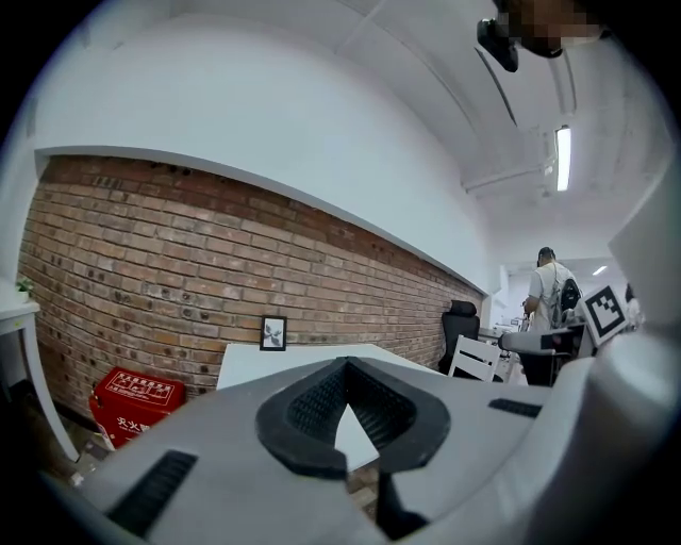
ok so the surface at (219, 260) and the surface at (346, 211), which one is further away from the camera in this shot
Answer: surface at (346, 211)
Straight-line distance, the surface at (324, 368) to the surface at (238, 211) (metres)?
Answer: 0.754
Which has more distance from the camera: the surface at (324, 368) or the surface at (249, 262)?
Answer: surface at (249, 262)
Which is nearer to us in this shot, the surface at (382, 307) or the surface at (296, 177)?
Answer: surface at (296, 177)
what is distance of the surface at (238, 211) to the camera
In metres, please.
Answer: 0.605
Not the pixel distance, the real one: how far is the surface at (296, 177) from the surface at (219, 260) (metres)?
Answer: 0.469
